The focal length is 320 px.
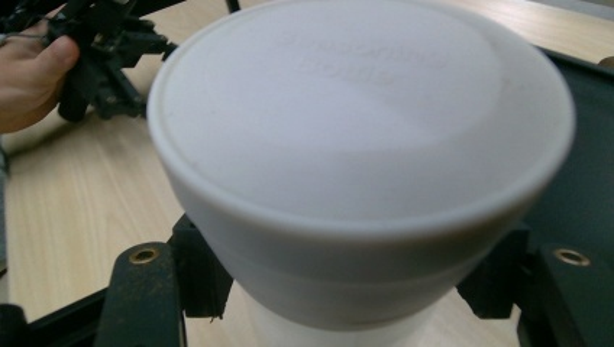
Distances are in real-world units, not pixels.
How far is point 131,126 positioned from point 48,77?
7.5 cm

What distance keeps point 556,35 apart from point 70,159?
1.640ft

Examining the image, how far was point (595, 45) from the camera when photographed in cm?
29.9

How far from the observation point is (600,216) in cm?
18.8

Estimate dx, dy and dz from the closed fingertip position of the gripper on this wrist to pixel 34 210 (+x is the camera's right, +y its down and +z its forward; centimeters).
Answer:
(-24.0, 2.5, 15.2)

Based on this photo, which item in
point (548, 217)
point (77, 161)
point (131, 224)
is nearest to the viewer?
point (548, 217)

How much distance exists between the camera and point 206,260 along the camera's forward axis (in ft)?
0.241

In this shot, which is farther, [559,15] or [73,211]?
[559,15]

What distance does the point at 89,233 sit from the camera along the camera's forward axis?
0.799 feet

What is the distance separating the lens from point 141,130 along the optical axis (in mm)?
312

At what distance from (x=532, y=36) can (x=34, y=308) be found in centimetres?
49.0

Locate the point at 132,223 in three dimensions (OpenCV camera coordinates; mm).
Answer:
(-136, 39, 245)

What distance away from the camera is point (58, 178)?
286 millimetres

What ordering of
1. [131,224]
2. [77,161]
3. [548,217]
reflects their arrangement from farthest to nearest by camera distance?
[77,161], [131,224], [548,217]

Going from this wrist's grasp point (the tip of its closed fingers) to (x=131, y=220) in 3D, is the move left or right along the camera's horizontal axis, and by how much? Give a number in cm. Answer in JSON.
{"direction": "left", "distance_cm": 14.7}

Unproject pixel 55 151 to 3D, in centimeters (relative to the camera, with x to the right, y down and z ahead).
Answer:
(-25.0, -2.2, 31.1)

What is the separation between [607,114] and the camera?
234 millimetres

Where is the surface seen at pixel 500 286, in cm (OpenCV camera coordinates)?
(4.6, 2.7, 7.4)

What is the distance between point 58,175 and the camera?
0.288 m

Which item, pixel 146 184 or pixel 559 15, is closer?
pixel 146 184

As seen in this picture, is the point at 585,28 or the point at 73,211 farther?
the point at 585,28

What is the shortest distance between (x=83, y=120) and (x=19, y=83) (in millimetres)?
78

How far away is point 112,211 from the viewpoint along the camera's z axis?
0.836 feet

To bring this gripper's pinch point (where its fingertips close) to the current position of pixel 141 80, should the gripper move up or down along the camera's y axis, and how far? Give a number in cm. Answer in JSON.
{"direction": "up", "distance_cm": 11.9}

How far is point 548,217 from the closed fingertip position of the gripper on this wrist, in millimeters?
162

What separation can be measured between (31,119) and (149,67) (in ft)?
0.488
